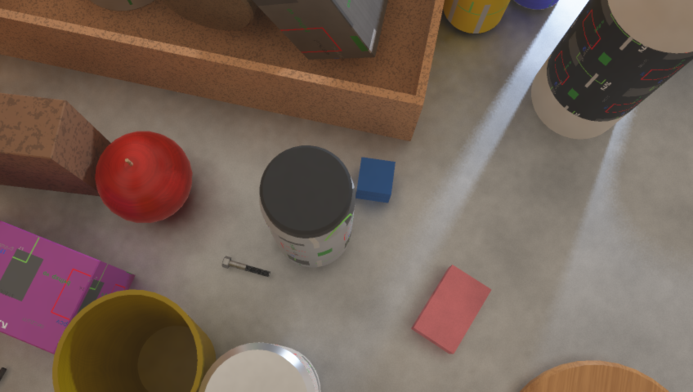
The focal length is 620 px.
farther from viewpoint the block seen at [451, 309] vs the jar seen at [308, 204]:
the block
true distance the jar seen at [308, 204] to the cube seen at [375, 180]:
12 cm
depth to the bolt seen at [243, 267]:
48 cm
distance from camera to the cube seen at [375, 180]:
47 cm
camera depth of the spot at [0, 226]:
41 cm
